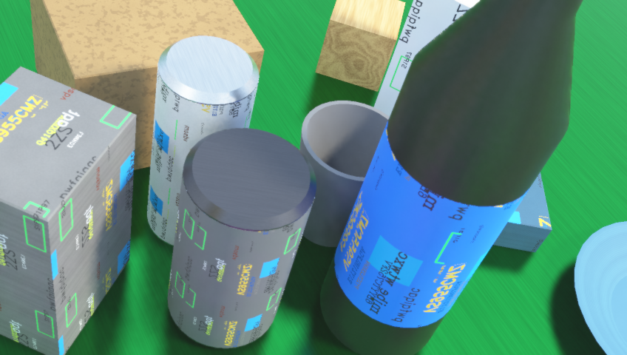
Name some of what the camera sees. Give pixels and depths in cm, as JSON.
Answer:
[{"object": "cube", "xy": [360, 41], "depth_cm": 57.9}]

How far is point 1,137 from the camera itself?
33.5 centimetres

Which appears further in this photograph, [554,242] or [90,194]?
[554,242]

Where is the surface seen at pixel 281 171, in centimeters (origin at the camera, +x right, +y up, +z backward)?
(-1.6, 0.3, -36.4)

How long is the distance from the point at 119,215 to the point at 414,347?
190 mm

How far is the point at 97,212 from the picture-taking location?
14.42 inches

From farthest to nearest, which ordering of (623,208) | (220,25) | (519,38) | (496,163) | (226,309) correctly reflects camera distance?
(623,208) > (220,25) > (226,309) > (496,163) > (519,38)

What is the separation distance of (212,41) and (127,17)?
9.3 cm

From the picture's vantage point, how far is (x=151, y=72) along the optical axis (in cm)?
44.2

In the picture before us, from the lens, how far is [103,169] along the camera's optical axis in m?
0.350

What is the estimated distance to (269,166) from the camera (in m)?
0.365

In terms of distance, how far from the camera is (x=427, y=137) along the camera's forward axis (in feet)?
1.058

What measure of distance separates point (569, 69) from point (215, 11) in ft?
0.838

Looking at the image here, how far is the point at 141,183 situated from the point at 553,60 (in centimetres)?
29.5

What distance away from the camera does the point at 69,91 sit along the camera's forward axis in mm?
363

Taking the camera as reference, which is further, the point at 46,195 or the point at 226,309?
the point at 226,309

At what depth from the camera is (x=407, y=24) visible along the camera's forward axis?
0.447 metres

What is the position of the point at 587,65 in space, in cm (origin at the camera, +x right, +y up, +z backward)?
(26.0, 10.6, -70.2)
